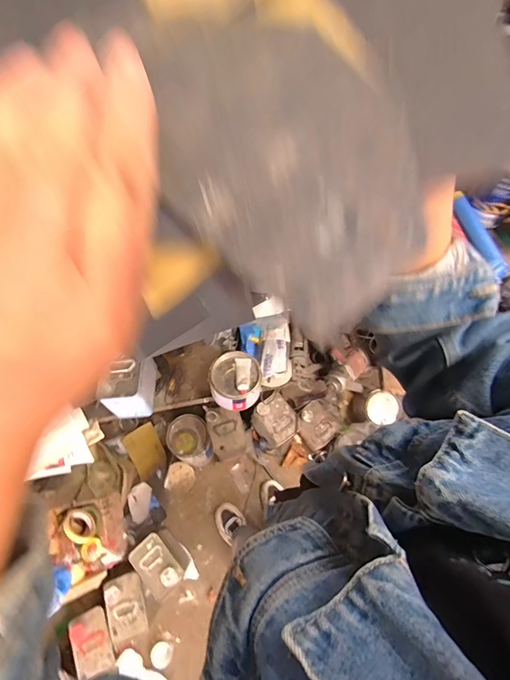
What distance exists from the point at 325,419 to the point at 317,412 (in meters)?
0.042

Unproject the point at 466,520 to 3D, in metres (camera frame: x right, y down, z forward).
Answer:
(0.116, 0.099, 0.188)

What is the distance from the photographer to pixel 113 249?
0.097 metres

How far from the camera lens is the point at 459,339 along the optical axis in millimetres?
322

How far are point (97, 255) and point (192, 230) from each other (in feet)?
0.104

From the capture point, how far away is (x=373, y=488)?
253mm

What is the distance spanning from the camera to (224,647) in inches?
8.48

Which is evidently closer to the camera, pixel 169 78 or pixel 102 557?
pixel 169 78

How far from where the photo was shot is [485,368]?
286 mm

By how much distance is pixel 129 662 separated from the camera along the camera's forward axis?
3.668 ft

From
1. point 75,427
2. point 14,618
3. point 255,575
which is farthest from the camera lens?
point 75,427

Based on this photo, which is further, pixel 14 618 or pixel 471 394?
pixel 471 394

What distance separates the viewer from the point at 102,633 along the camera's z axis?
3.413 ft

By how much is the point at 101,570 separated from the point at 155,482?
348mm

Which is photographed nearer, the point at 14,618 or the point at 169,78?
the point at 169,78

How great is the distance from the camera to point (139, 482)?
1.366m

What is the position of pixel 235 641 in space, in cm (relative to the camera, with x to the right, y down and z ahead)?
(-1.2, 18.5, 21.1)

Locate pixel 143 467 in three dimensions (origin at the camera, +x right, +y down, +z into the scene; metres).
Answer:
(-0.451, 0.513, 1.386)

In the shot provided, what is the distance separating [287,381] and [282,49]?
96.1 centimetres

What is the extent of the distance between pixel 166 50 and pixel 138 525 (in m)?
1.448

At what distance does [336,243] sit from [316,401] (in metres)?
1.389

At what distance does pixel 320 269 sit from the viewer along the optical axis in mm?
109

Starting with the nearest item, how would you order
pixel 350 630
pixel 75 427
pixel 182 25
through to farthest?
1. pixel 182 25
2. pixel 350 630
3. pixel 75 427
